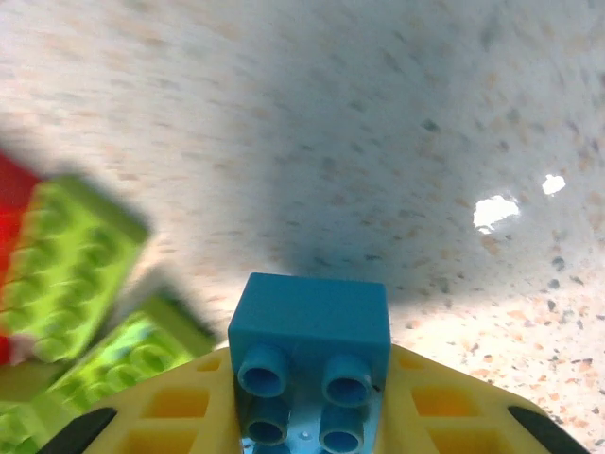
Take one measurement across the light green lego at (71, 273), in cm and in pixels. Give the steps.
Physical size ~ 3.3 cm
Edge pixels: (18, 245), (114, 297)
Size in pixels = sqrt((114 - 18)**2 + (297 - 245)**2) = 109 px
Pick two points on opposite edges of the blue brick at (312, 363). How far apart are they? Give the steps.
Physical size ~ 3.3 cm
Edge pixels: (232, 363), (388, 363)
Size in pixels = 388 - 232 = 156 px
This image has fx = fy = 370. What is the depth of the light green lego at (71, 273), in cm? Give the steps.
Depth = focal length * physical size / size in pixels = 370 * 3.3 / 109 = 11.2 cm
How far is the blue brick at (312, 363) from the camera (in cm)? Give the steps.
Depth = focal length * physical size / size in pixels = 370 * 3.3 / 156 = 7.8 cm
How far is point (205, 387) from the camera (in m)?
0.072
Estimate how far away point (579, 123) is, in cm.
8.0
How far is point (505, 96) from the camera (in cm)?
8.1
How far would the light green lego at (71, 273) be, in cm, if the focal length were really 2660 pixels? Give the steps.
Depth = focal length * physical size / size in pixels = 2660 * 3.3 / 109 = 80.5 cm
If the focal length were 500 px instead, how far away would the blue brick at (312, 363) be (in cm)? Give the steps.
Depth = focal length * physical size / size in pixels = 500 * 3.3 / 156 = 10.6 cm
